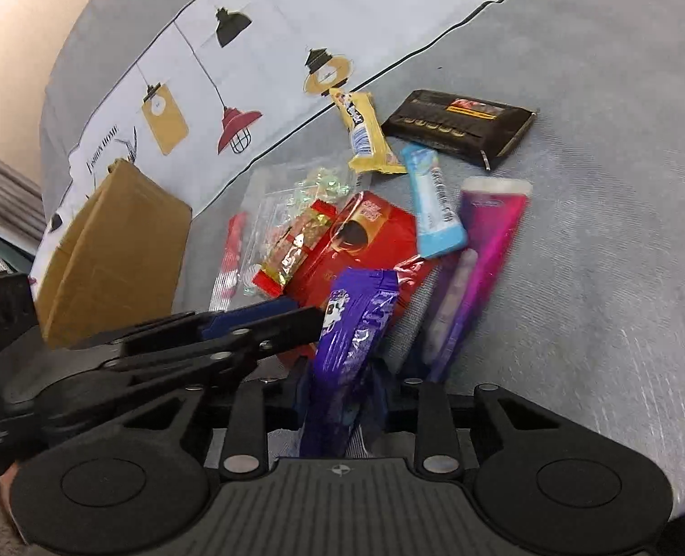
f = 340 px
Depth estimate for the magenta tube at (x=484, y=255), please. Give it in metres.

The depth is 0.157m.

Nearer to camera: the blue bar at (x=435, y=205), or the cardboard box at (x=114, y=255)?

The blue bar is the nearer one.

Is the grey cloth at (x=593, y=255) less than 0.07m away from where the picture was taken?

no

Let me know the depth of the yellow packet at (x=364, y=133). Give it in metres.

Approximately 0.230m.

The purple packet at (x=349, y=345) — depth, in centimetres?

I'd say 12.2cm.

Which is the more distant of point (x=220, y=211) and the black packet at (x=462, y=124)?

It's point (x=220, y=211).

